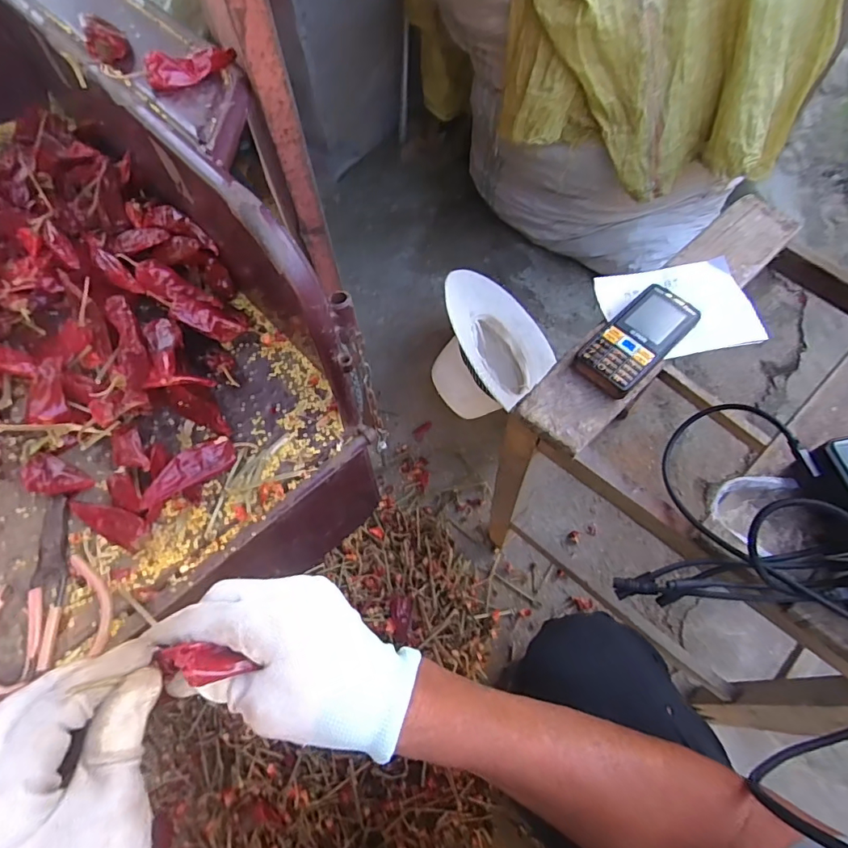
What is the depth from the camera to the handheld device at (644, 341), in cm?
46.2
